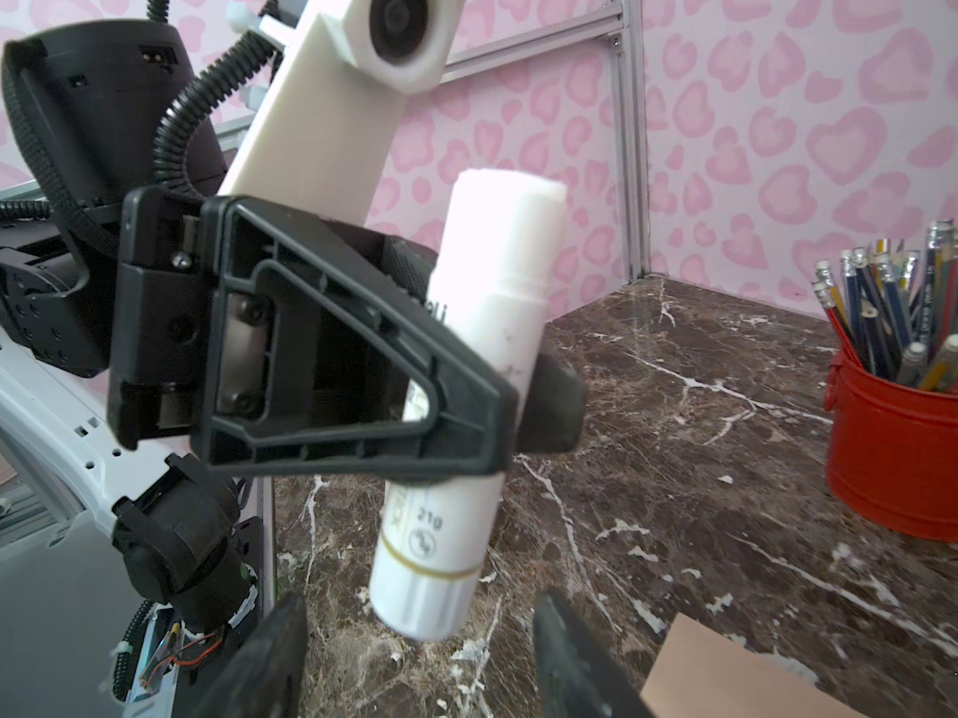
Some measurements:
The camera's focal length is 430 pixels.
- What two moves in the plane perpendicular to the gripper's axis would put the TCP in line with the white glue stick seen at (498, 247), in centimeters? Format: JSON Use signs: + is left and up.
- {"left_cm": -1.6, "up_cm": 6.6}
